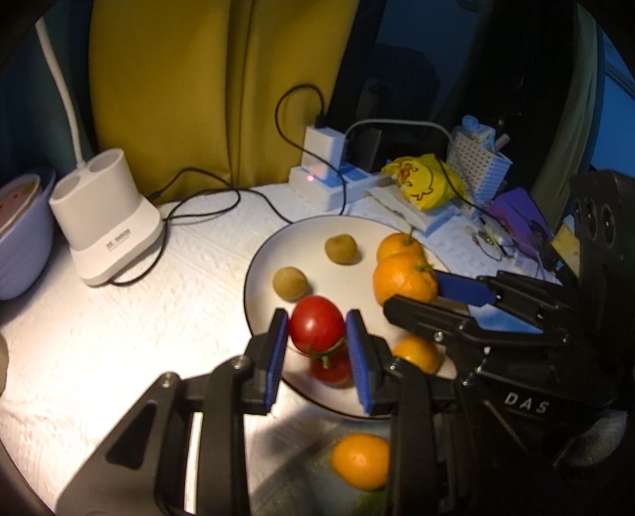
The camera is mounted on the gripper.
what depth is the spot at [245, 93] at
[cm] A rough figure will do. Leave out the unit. 20
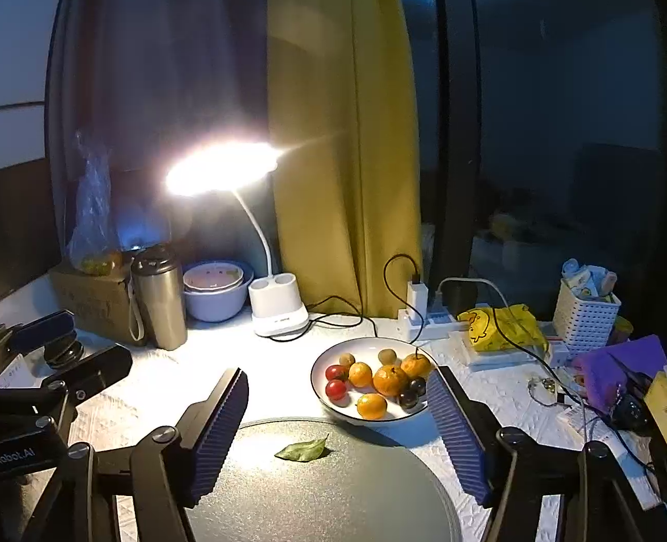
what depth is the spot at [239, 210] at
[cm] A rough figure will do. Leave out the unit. 57
